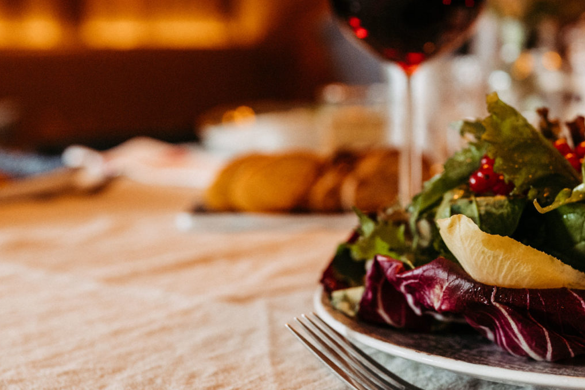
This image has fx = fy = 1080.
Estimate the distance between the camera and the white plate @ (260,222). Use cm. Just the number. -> 73.3
